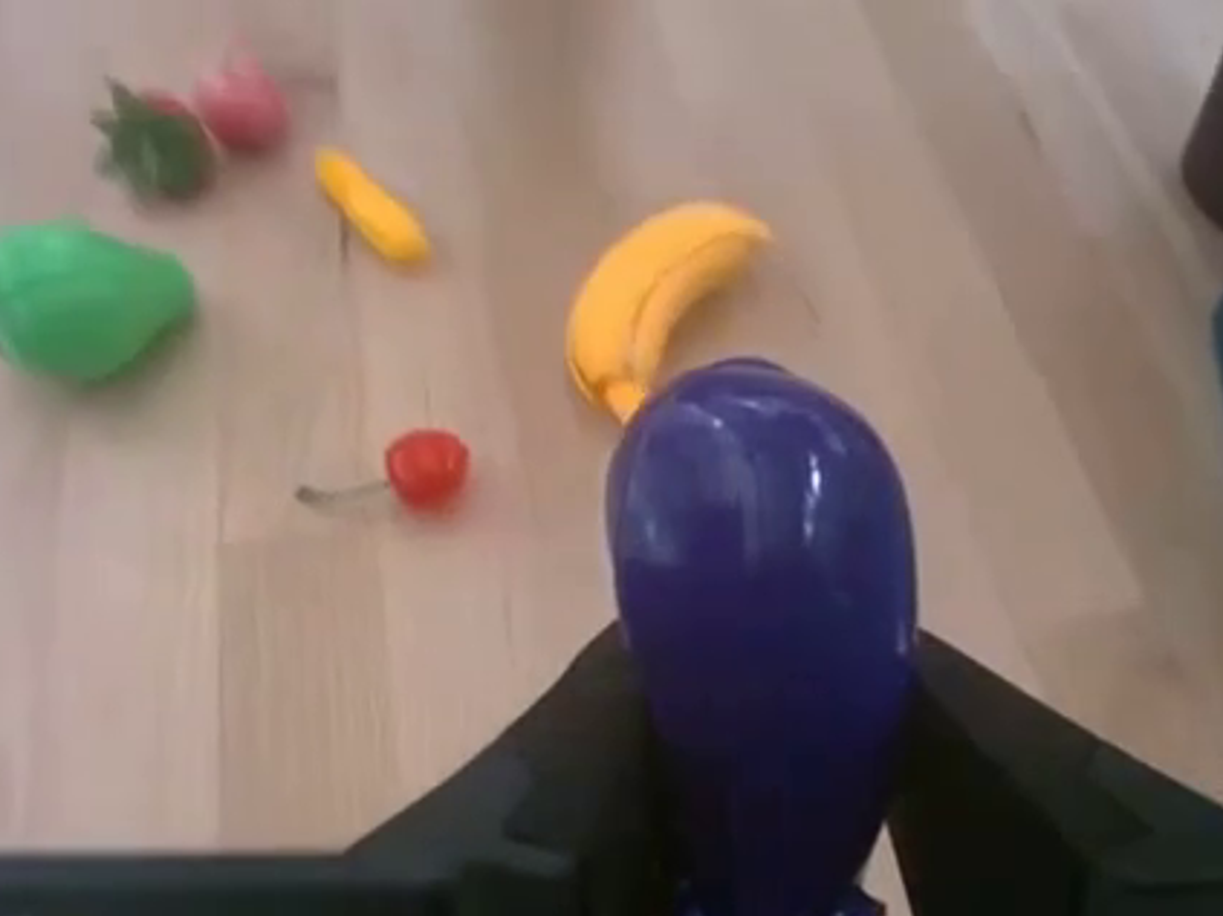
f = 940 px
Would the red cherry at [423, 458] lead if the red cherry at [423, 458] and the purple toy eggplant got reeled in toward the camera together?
no
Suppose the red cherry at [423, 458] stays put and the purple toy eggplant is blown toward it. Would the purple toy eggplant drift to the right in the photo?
no
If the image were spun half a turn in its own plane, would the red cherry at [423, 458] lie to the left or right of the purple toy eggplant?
right
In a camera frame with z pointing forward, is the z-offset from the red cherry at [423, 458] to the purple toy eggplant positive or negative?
negative
